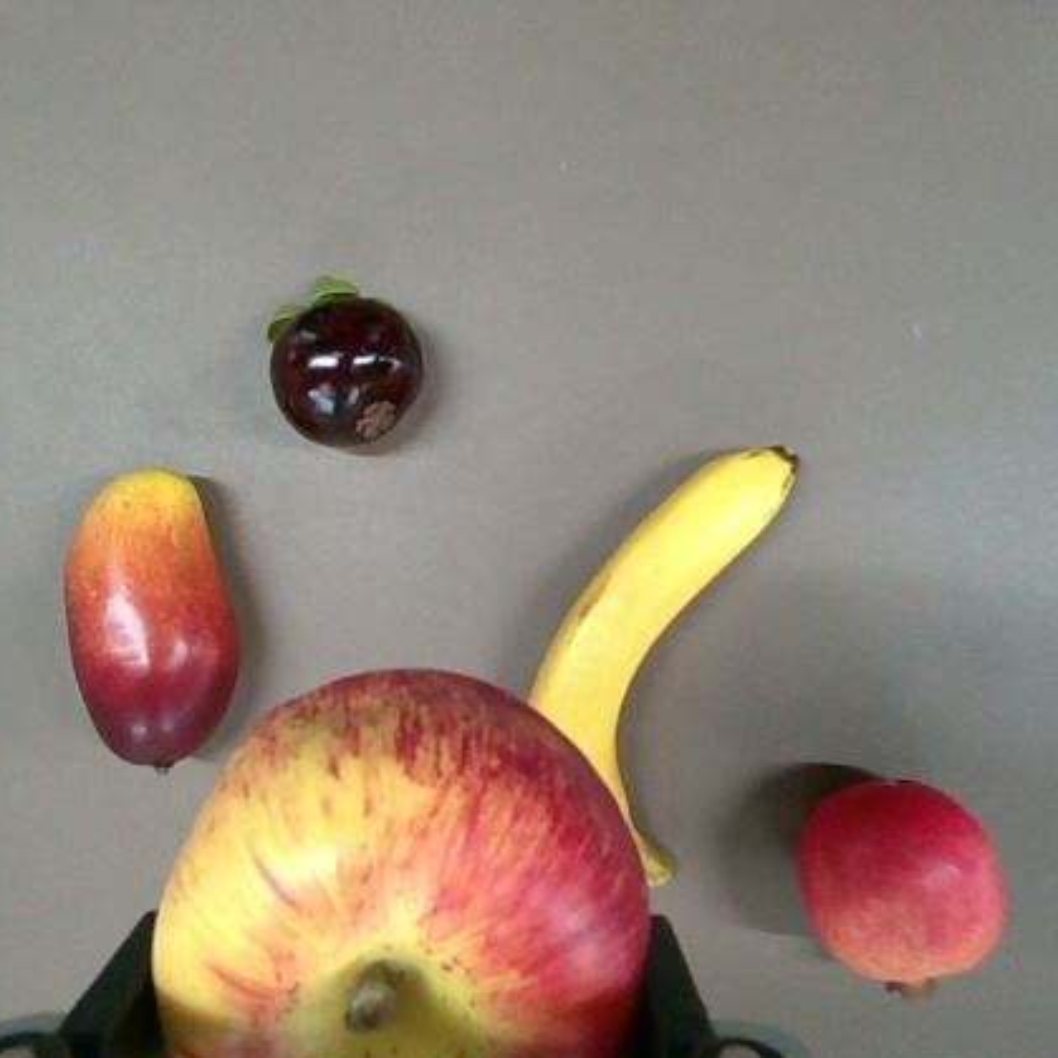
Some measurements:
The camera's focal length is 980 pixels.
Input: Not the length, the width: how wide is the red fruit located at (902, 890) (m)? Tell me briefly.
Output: About 0.073 metres.
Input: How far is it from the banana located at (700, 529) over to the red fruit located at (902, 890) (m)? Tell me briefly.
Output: I get 0.154 metres.
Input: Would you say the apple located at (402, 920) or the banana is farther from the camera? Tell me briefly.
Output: I'd go with the banana.
